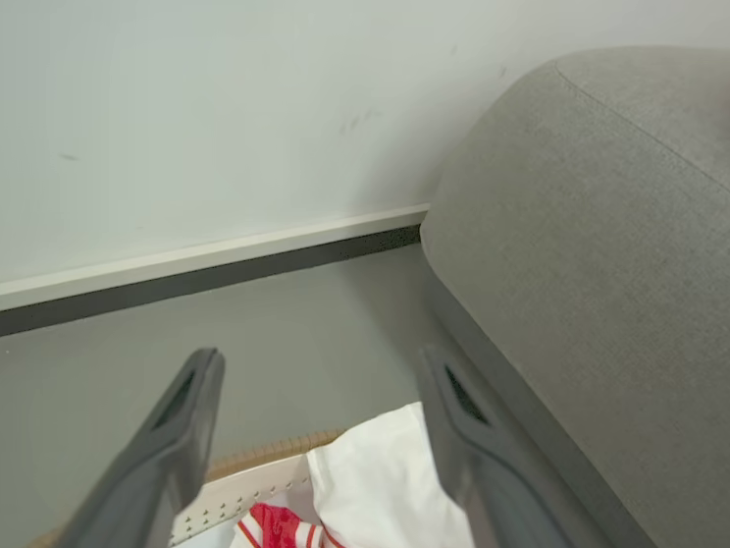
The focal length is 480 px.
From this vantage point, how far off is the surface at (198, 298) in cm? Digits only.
56.8
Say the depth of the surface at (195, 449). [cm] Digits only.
8.1
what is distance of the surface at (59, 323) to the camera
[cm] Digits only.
48.7
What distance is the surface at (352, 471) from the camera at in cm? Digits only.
31.3
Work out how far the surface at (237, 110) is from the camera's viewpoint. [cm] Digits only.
45.0
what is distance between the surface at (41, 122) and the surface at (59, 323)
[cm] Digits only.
23.1
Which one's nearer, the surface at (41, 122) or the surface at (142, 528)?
surface at (142, 528)
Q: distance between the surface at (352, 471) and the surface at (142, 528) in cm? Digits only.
27.1
